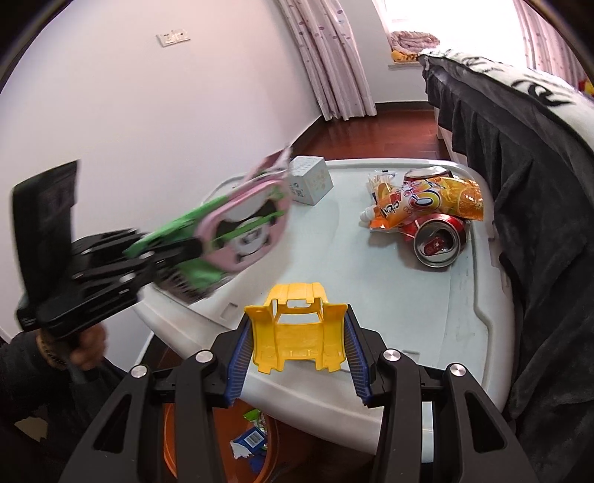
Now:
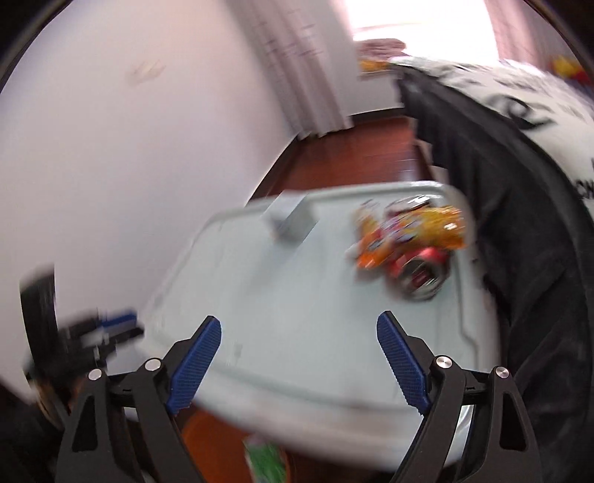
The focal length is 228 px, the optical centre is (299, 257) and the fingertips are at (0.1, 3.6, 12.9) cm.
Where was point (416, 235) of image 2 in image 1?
[433, 201]
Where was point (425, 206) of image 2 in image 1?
[444, 176]
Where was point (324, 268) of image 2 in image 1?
[336, 230]
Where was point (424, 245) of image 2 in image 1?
[441, 211]
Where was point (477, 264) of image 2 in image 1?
[494, 242]
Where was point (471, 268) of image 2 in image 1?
[488, 246]
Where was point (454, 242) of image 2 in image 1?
[473, 213]
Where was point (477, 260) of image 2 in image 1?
[494, 239]
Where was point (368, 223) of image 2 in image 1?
[384, 188]
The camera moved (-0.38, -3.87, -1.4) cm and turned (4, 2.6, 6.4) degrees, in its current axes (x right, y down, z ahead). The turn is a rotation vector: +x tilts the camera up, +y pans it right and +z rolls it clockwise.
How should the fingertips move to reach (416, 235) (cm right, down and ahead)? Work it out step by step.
Same point in image 1: (433, 201)
Lens distortion: too large to triangulate
Depth ~ 24.4 cm
Right of the camera ~ 13.8 cm
Down from the camera ~ -2.6 cm
Offset = (right, down, depth) - fingertips = (13.8, -2.6, 24.4) - (0.1, 3.6, 12.9) = (13.7, -6.2, 11.5) cm
Between the fingers? no
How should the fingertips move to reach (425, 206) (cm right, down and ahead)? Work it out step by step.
Same point in image 1: (444, 176)
Lens distortion: too large to triangulate
Depth ~ 26.2 cm
Right of the camera ~ 16.6 cm
Down from the camera ~ -6.7 cm
Offset = (right, down, depth) - fingertips = (16.6, -6.7, 26.2) - (0.1, 3.6, 12.9) = (16.5, -10.3, 13.3) cm
Between the fingers? no
